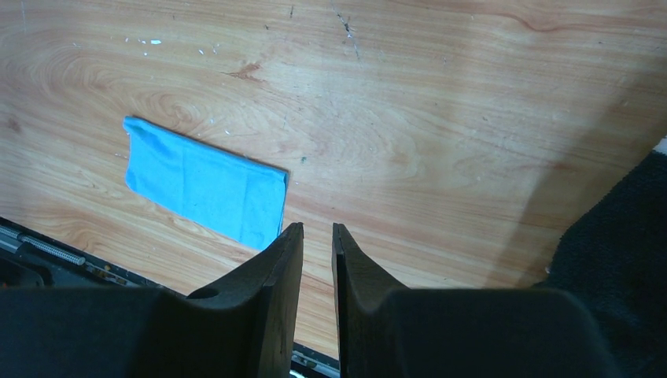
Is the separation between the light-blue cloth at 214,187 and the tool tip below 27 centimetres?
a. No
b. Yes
b. Yes
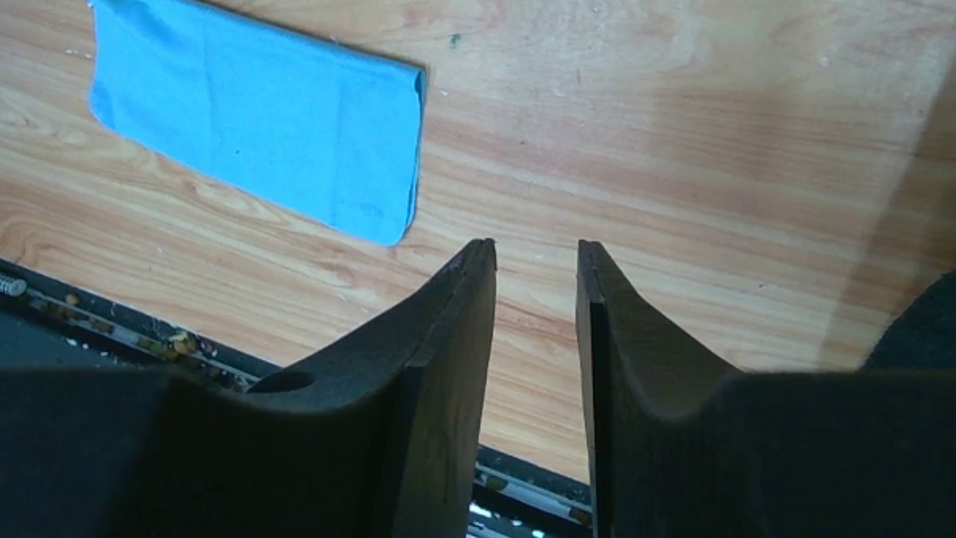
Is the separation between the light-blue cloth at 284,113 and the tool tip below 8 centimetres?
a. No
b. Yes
a. No
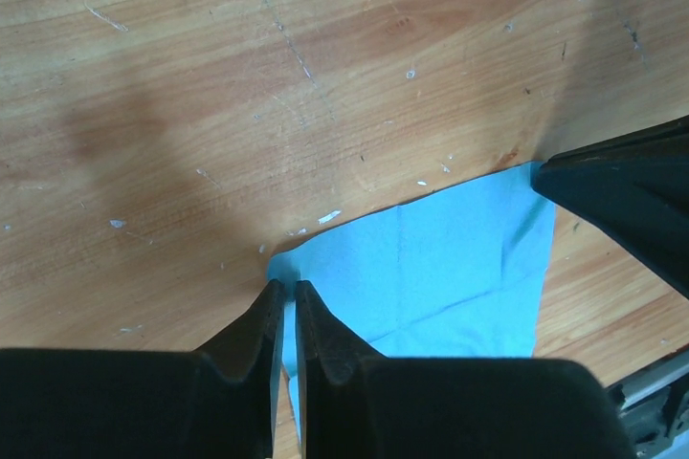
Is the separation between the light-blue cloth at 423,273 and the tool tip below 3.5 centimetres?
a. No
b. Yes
a. No
